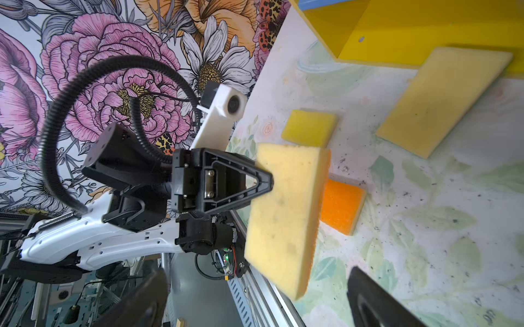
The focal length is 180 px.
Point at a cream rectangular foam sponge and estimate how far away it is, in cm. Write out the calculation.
Position in the image: (282, 228)
Endpoints: (276, 286), (295, 146)
Size in pixels = sqrt((295 - 276)^2 + (286 - 146)^2) = 141 px
Actual size: about 11.3 cm
Depth = focal length * actual size / size in pixels = 180 * 11.3 / 141 = 14.4 cm
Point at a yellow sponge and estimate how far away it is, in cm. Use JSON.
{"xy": [308, 130], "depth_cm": 37.4}
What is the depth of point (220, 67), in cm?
60.2
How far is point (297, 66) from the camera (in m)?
0.480
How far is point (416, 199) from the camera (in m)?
0.237
